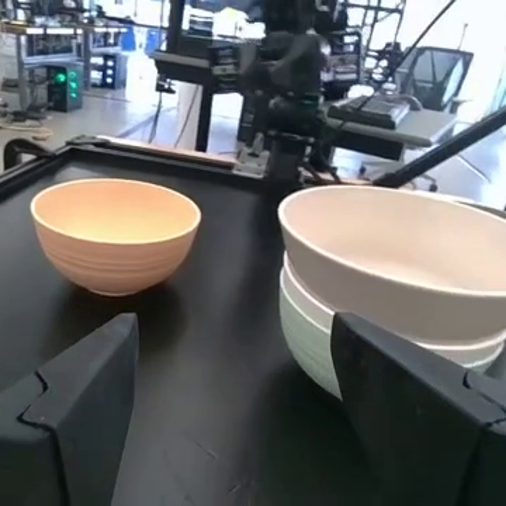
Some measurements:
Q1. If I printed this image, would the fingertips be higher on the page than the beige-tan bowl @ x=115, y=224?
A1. no

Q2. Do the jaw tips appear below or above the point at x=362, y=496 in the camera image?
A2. above

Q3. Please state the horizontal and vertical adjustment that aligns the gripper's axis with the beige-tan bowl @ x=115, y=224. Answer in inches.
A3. left by 3.7 inches, then down by 2.9 inches

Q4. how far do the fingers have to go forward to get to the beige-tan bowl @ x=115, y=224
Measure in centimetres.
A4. about 35.7 centimetres

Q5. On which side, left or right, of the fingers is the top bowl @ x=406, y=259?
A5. right

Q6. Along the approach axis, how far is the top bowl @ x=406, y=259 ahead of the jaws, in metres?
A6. about 0.242 metres

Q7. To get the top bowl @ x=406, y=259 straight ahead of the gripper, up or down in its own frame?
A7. down

